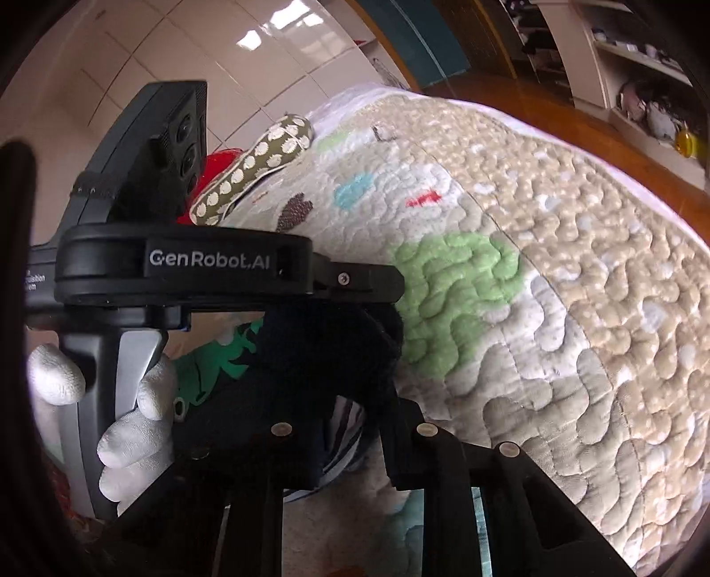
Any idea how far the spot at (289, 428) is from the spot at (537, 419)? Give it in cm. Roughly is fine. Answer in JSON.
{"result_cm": 9}
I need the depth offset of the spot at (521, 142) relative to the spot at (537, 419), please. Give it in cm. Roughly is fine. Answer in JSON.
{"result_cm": 8}
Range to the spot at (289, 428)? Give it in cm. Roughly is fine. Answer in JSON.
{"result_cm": 8}
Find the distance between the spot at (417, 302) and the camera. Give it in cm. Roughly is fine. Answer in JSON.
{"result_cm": 15}
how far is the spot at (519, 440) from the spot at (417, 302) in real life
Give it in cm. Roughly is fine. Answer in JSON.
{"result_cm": 9}
